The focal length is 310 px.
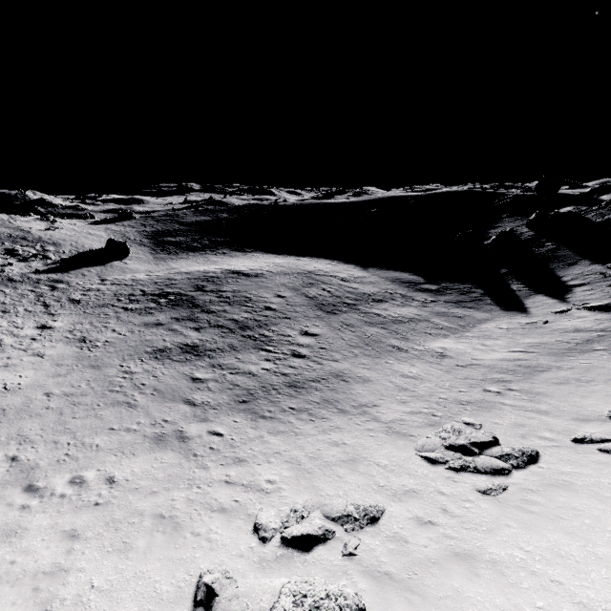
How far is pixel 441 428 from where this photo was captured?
40.0 ft

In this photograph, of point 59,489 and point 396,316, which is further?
point 396,316

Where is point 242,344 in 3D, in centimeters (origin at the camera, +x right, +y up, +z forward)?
(-427, -264, 2088)

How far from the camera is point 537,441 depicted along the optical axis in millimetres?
10852

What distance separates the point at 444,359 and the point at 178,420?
1528cm

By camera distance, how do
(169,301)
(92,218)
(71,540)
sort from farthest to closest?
(92,218) > (169,301) > (71,540)

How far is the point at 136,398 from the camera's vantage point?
15055 mm

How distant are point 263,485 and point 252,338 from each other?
41.5 feet

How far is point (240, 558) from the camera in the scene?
7.23 meters

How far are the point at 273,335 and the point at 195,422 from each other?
9489mm

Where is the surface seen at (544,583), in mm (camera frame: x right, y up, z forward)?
(4590, -5341, 5863)

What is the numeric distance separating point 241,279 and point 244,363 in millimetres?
17067

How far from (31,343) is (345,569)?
23565 mm

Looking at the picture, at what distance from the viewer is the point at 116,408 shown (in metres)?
14.2

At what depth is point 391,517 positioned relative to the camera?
8234 millimetres

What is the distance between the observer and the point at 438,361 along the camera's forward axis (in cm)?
1870

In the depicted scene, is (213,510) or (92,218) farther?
(92,218)

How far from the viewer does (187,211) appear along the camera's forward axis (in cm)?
7488

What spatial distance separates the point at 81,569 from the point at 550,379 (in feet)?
61.3

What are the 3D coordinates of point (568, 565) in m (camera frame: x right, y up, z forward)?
(5.29, -5.23, 6.14)

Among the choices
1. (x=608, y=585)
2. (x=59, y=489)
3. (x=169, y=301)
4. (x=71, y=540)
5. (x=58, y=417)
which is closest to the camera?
(x=608, y=585)

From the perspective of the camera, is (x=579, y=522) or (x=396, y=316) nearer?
(x=579, y=522)

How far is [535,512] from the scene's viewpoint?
25.4ft
